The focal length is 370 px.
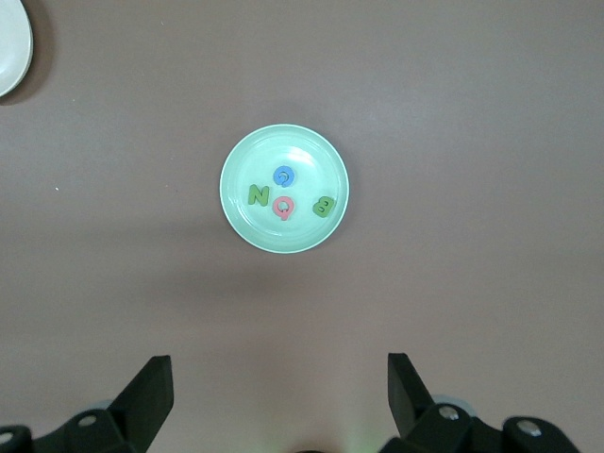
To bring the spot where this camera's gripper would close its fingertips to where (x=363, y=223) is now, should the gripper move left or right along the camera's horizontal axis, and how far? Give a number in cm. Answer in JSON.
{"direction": "right", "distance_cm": 10.7}

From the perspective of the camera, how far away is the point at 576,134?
1.838ft

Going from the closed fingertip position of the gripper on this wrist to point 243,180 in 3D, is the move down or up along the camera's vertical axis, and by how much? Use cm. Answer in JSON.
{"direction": "up", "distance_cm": 13.5}

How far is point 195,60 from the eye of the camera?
554mm

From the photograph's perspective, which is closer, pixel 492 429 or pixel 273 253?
pixel 492 429

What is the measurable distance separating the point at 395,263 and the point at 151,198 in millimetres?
413

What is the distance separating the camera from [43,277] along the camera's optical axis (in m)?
0.62

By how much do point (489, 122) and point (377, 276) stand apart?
29.7cm

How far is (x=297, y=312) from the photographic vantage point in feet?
2.04

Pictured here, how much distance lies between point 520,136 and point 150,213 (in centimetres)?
60.0

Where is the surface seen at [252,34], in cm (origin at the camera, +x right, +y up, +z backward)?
(-7.8, 29.1, -54.6)

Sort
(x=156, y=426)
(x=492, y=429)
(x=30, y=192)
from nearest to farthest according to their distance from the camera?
(x=492, y=429) < (x=156, y=426) < (x=30, y=192)

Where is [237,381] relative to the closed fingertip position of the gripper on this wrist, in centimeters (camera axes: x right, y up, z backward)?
(-10.8, -21.3, -48.1)

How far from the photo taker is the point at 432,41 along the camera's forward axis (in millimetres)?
542

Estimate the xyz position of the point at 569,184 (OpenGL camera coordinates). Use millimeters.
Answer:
(421, 69, -574)

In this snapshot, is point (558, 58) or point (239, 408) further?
point (239, 408)

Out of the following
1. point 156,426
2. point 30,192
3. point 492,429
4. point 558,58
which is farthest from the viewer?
point 30,192

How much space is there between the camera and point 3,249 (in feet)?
2.01

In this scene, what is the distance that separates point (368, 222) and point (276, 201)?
0.15 metres

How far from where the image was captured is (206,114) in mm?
568

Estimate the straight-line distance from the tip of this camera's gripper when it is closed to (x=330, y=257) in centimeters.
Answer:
44.2

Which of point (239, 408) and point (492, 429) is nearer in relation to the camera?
point (492, 429)

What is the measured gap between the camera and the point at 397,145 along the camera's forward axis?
569 millimetres

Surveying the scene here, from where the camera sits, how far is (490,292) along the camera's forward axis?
0.61 m

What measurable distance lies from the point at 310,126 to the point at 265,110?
7.3cm

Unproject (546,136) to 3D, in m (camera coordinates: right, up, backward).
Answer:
(0.377, 0.142, -0.562)

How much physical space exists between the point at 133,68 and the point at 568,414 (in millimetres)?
937
